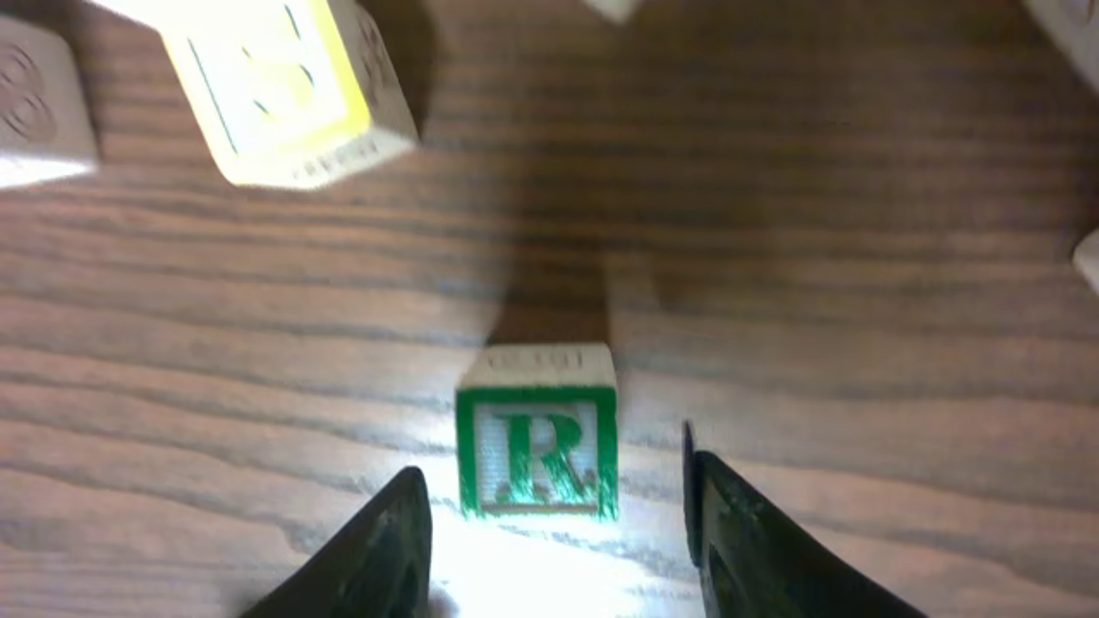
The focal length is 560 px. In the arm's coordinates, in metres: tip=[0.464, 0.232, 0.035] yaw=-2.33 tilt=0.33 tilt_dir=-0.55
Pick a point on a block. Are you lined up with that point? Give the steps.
Block: at (536, 400)
Spot straight below the gripper: (549, 475)
Error right in the image: about -0.002 m
Error up in the image: about 0.016 m
Image right, in the arm's axes = (cos(yaw), sin(yaw)) = (cos(-2.33), sin(-2.33)) = (-0.688, -0.725)
Image up, in the arm's axes = (-sin(yaw), cos(yaw)) = (0.725, -0.688)
Move = error right * image right + error up * image up = -0.002 * (-0.688, -0.725) + 0.016 * (0.725, -0.688) = (0.013, -0.010) m
Goal = tip + move = (0.464, 0.232) + (0.013, -0.010) = (0.477, 0.222) m
Distance to move = sqrt(0.013^2 + (-0.010)^2) = 0.016 m
Lined up (within 0.02 m)? 0.016 < 0.02, so yes
